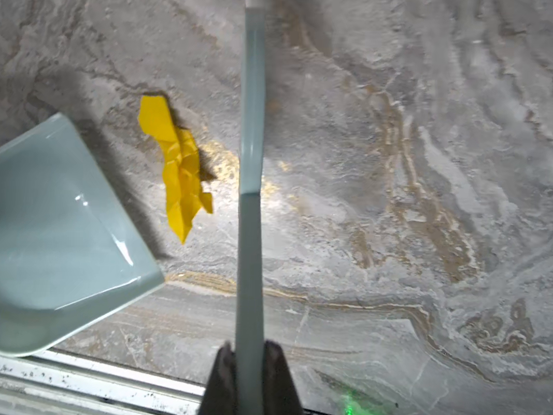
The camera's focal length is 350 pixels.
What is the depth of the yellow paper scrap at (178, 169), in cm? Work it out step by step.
True size ≈ 8.0 cm
Opposite edges: (157, 96), (192, 217)
Size in pixels = √((192 - 157)² + (217 - 96)²) = 126 px
Depth = focal length × true size / size in pixels = 350 × 8.0 / 126 = 22.2 cm
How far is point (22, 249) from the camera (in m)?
0.24
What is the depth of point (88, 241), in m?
0.25
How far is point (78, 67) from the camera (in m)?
0.22
